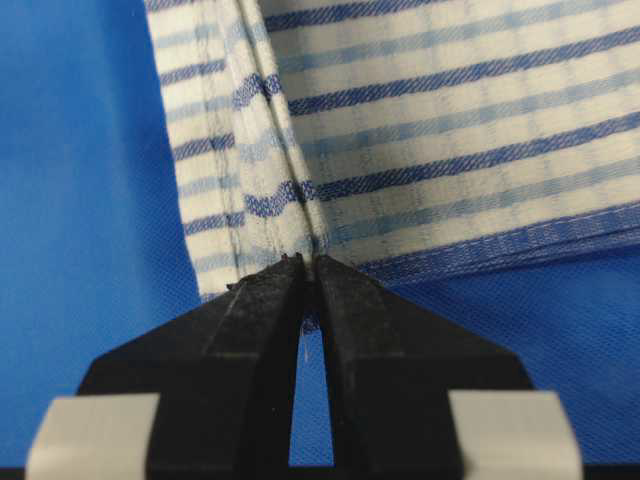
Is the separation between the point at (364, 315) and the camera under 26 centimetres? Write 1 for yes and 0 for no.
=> 1
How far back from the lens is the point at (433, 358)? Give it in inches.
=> 3.4 inches
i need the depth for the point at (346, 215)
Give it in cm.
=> 19.9 centimetres
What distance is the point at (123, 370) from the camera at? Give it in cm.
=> 8.4 centimetres
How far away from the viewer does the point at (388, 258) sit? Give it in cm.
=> 19.7 centimetres
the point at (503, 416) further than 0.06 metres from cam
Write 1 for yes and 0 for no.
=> 1
